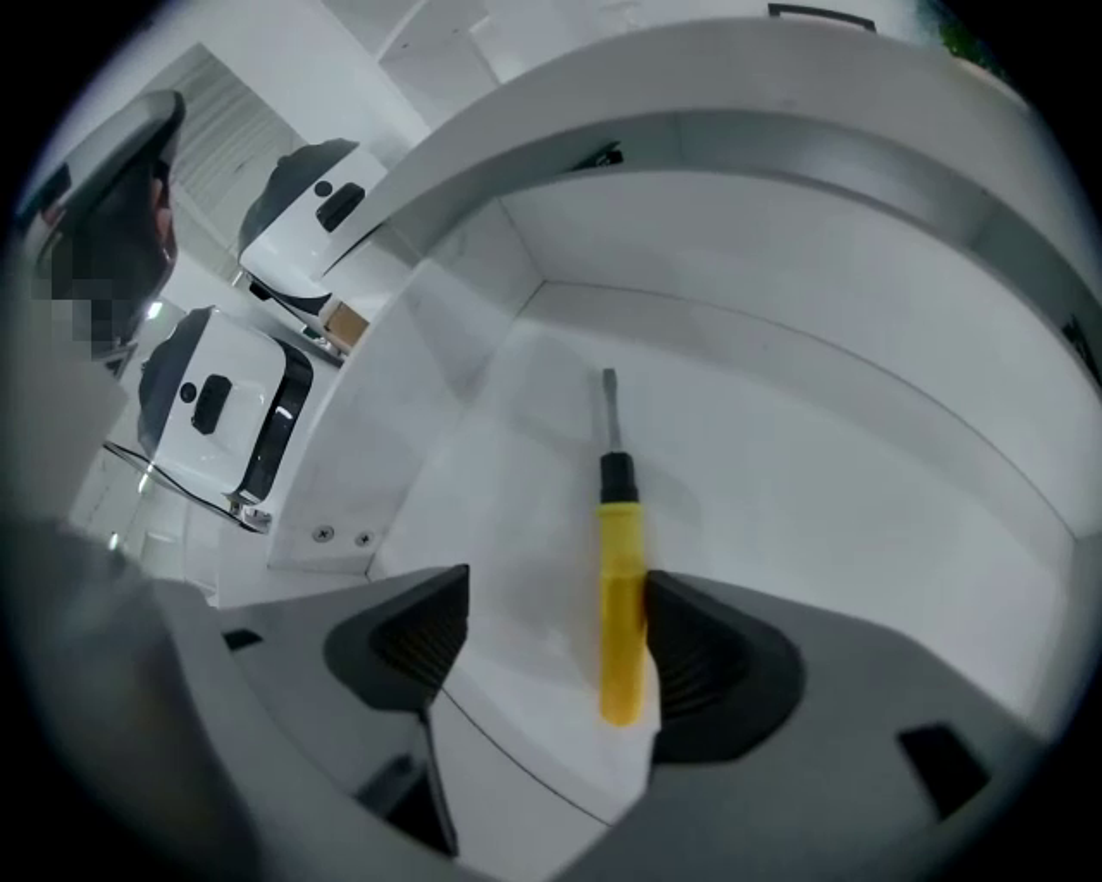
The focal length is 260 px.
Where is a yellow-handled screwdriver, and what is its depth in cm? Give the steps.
Pixel: (620, 588)
Endpoints: (600, 547), (643, 547)
Span in the image = 643 - 600 = 43 px
True span ≈ 1.8 cm
Distance = focal length × true span / span in the image = 260 × 1.8 / 43 = 10.9 cm
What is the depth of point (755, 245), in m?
0.085
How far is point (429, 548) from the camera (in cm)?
15.5
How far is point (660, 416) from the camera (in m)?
0.126
